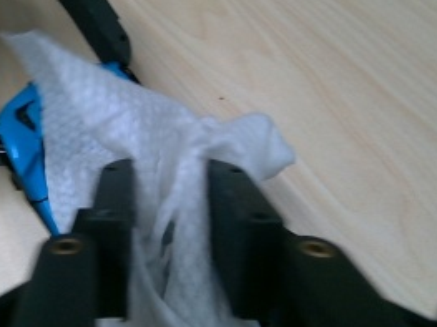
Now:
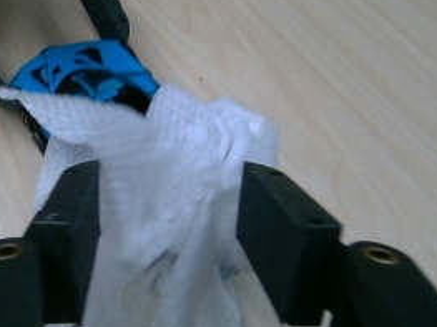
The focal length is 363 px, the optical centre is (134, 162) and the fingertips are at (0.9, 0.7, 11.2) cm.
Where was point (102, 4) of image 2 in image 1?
[94, 22]
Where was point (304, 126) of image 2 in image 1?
[355, 150]
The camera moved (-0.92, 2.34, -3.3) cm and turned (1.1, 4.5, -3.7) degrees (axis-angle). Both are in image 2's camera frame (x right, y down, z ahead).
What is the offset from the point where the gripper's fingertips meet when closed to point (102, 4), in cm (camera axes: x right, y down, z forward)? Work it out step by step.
Match in image 1: (94, 22)
Lens distortion: small
Without the rotation = (94, 22) rotated by (-1.1, -4.5, 3.7) degrees = (74, 25)
Parallax in x = 74 - 102 = -28 px
Pixels from centre = 74 - 134 = -60 px
Depth = (focal length * move right - pixels from centre * move ahead) / parallax = (363 * (-0.92) - (-60) * (-3.3)) / (-28) = (-333.96 - 198) / (-28) = -531.96 / (-28) = 19.0 cm
Right of the camera = (x - centre x) * depth / focal length = (102 - 134) * 19.0 / 363 = -1.7 cm
Down from the camera = (y - centre y) * depth / focal length = (4 - 162) * 19.0 / 363 = -8.3 cm
From the fingertips = (right, down, depth) - fingertips = (-1.7, -8.3, 19.0) - (0.9, 0.7, 11.2) = (-2.6, -9.0, 7.8) cm
Between the fingers? no
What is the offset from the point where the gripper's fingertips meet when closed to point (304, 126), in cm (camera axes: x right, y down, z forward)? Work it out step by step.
Match in image 1: (355, 150)
Lens distortion: small
Without the rotation = (355, 150) rotated by (-1.1, -4.5, 3.7) degrees = (318, 170)
Parallax in y = 170 - 126 = 44 px
Pixels from centre = 170 - 162 = 8 px
Depth = (focal length * move down - pixels from centre * move ahead) / parallax = (363 * 2.34 - 8 * (-3.3)) / 44 = (849.42 - (-26.4)) / 44 = 875.82 / 44 = 19.9 cm
Right of the camera = (x - centre x) * depth / focal length = (304 - 134) * 19.9 / 363 = 9.3 cm
Down from the camera = (y - centre y) * depth / focal length = (126 - 162) * 19.9 / 363 = -2.0 cm
From the fingertips = (right, down, depth) - fingertips = (9.3, -2.0, 19.9) - (0.9, 0.7, 11.2) = (8.4, -2.7, 8.7) cm
Between the fingers? no
